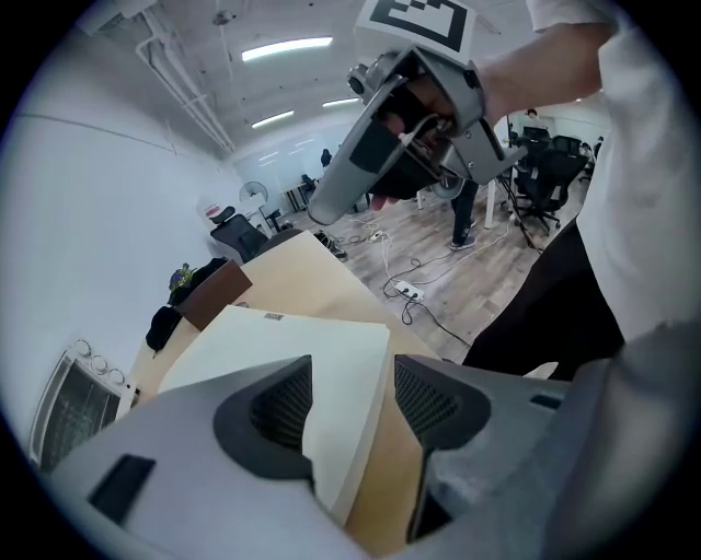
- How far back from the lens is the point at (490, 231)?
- 1.42 m.
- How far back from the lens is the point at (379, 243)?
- 1.87 m.
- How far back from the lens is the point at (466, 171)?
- 0.10 m.
